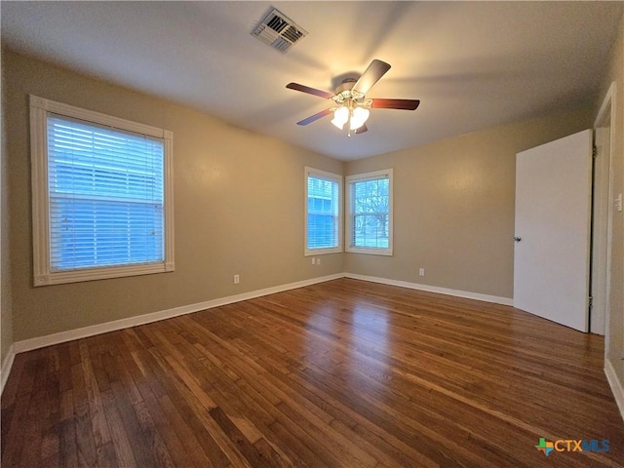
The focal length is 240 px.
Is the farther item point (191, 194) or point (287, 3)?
point (191, 194)

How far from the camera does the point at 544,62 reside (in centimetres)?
208

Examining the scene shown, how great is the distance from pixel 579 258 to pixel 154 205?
4652mm

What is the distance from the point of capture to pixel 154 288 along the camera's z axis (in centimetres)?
284

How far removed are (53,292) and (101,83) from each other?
208cm

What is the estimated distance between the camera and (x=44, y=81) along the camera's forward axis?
218 centimetres

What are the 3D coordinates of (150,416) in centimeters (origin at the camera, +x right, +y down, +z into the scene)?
(-93, 105, 141)

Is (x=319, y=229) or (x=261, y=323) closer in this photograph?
(x=261, y=323)

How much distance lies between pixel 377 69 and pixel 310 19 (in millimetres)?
573

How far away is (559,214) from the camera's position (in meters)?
2.73

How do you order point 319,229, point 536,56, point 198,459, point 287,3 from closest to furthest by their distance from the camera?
1. point 198,459
2. point 287,3
3. point 536,56
4. point 319,229

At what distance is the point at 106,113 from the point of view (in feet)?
8.14

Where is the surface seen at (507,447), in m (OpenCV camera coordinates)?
(0.96, 1.05, 1.20)

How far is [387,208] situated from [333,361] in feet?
11.0

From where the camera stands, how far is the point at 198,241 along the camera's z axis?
3193mm

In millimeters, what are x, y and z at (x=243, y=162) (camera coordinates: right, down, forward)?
(-1014, -1057, 3609)

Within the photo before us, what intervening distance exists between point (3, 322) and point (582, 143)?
17.6 ft

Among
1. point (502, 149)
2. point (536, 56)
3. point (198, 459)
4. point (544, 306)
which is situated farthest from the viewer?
point (502, 149)

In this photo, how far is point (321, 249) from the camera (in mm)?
4871

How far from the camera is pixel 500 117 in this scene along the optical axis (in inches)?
124

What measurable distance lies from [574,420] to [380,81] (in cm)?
284

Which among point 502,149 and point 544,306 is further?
point 502,149

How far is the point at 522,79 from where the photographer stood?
232 centimetres
